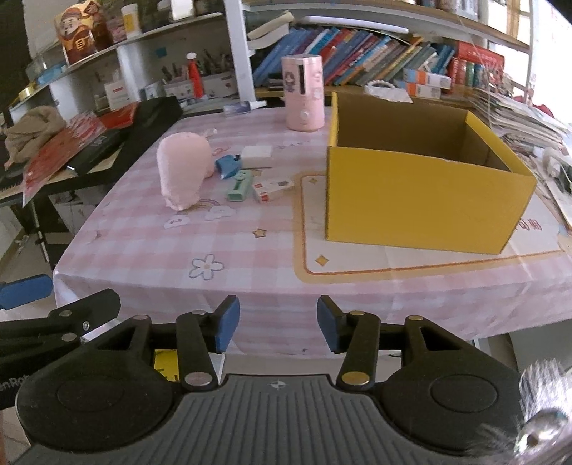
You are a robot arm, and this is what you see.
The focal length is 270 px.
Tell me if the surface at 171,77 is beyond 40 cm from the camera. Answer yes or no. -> yes
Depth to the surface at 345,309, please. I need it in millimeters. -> 262 mm
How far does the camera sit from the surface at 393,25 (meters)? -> 0.53 m
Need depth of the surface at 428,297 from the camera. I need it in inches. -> 10 in
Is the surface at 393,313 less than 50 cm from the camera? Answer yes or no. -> yes
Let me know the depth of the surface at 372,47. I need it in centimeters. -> 59 cm
